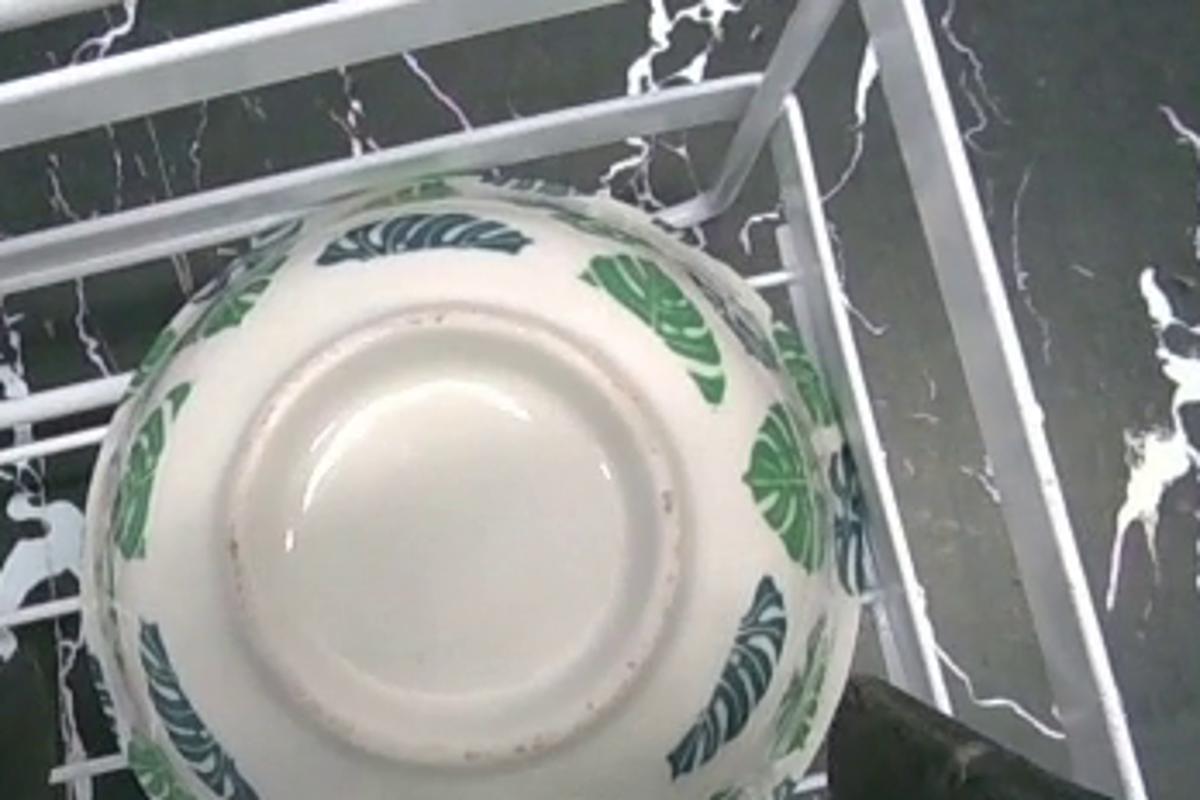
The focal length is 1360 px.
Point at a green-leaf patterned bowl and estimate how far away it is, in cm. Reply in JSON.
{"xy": [477, 574], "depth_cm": 16.0}
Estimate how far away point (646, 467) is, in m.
0.16
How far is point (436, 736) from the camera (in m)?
0.16
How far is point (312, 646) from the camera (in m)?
0.16
